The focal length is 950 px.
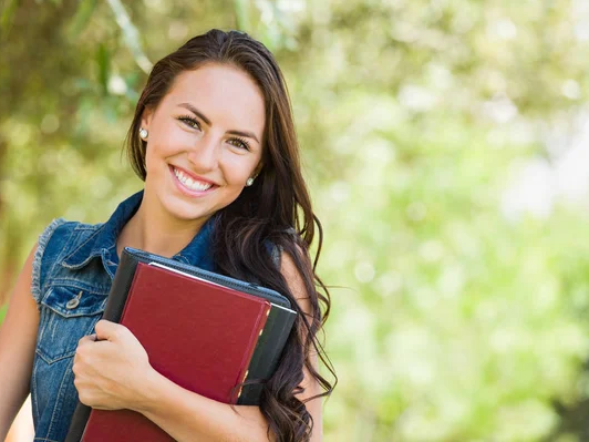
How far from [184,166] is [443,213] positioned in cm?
1151

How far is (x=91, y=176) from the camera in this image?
28.9 ft

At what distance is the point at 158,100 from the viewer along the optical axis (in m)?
2.33

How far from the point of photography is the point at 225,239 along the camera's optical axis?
7.53ft

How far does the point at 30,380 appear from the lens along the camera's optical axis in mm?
2364

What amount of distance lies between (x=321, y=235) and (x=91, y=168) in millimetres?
6619

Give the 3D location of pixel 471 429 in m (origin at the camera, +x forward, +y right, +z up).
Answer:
(17.07, 3.15, -3.72)

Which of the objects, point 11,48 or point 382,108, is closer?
point 11,48

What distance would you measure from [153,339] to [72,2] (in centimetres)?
551

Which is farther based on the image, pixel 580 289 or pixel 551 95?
pixel 580 289

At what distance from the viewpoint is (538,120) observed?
9.56 metres

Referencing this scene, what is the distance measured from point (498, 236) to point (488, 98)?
5.39 m

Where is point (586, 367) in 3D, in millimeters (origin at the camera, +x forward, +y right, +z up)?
(21620, 6590, -3302)

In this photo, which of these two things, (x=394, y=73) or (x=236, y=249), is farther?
(x=394, y=73)

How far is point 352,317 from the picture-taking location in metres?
13.4

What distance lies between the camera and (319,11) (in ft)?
24.6

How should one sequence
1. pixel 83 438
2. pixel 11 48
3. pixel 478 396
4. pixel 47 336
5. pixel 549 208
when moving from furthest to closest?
1. pixel 549 208
2. pixel 478 396
3. pixel 11 48
4. pixel 47 336
5. pixel 83 438

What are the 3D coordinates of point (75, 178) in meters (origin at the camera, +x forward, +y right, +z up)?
(8.92, -2.06, 0.40)

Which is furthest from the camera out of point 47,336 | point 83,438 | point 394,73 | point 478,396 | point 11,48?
point 478,396

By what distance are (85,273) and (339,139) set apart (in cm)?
621

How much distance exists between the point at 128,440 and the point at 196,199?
60cm

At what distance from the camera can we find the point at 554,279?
1641 cm

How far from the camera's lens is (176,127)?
220cm
